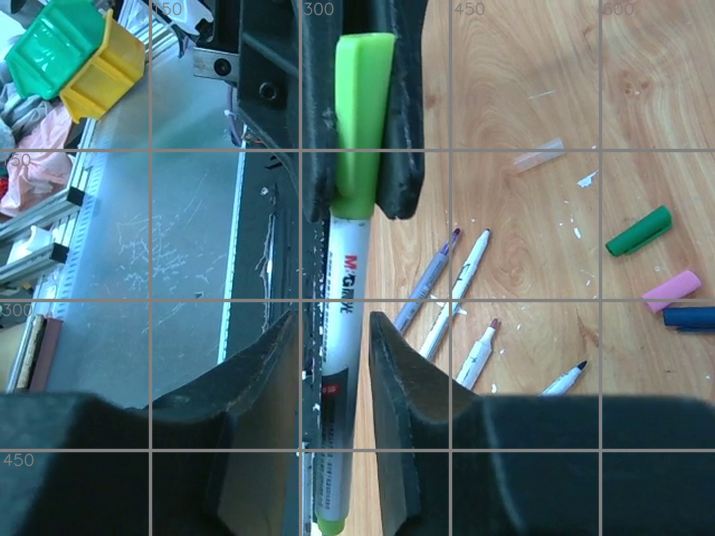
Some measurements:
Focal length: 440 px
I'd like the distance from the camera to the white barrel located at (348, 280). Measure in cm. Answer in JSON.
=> {"answer_cm": 10.4}
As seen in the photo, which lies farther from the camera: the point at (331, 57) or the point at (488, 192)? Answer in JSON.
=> {"answer": "point at (488, 192)"}
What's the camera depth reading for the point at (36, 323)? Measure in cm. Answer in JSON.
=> {"answer_cm": 59.2}
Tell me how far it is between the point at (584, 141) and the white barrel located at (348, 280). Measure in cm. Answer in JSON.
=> {"answer_cm": 30.4}
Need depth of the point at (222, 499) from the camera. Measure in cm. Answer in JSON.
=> {"answer_cm": 6.3}
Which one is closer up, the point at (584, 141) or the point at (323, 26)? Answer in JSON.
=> {"answer": "point at (323, 26)"}
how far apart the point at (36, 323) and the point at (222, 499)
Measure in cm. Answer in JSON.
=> {"answer_cm": 67.6}
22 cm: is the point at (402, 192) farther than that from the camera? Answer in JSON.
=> {"answer": false}
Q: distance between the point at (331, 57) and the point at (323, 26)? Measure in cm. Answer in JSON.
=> {"answer_cm": 0.8}
